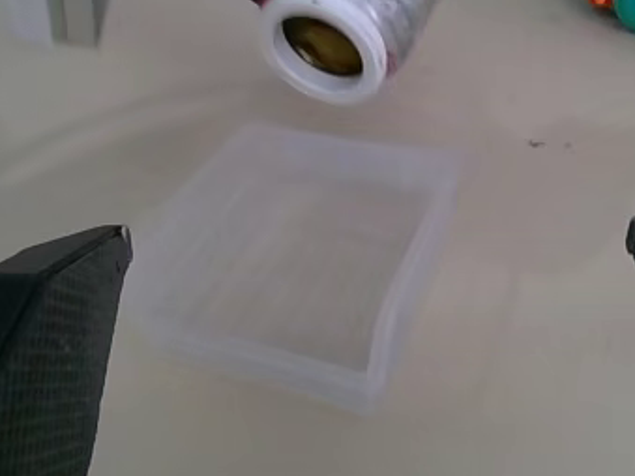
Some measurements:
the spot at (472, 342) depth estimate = 287 mm
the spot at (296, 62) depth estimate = 266 mm
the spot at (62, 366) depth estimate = 80 mm
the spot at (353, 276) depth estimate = 319 mm
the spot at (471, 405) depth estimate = 264 mm
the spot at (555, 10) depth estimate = 517 mm
